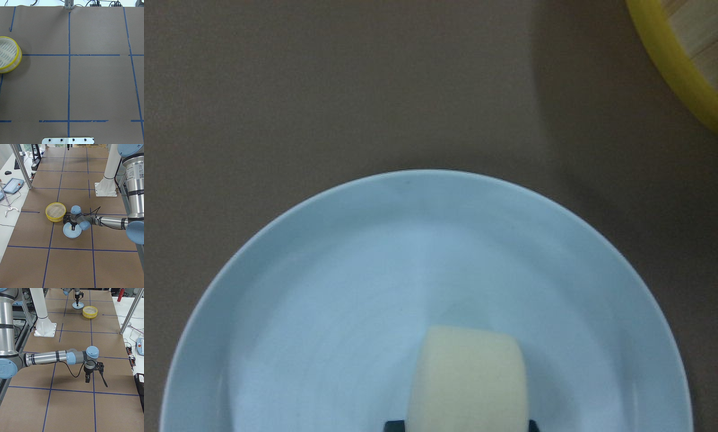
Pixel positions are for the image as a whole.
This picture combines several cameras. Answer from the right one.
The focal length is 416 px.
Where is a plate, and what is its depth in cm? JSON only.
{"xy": [412, 260], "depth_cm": 16.8}
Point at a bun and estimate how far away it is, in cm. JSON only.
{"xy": [468, 377], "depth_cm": 13.1}
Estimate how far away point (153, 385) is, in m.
0.167
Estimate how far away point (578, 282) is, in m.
0.162
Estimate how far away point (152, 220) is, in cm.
17.1
